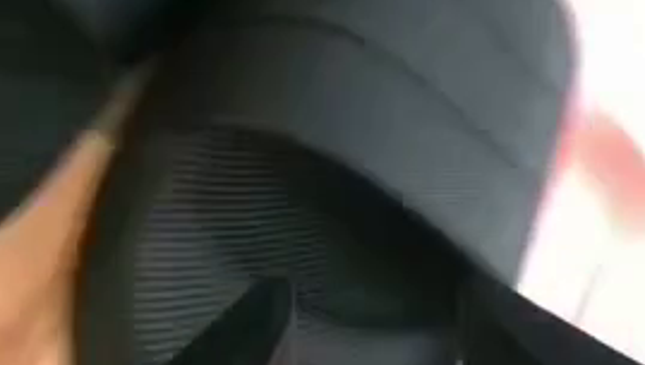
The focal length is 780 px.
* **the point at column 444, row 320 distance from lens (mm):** 199
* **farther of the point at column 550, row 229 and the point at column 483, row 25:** point at column 550, row 229
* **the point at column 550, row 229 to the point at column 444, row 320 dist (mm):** 93
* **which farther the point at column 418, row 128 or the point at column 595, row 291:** point at column 595, row 291
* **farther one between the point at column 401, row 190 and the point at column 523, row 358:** point at column 401, row 190
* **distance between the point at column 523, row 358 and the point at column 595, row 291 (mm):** 225
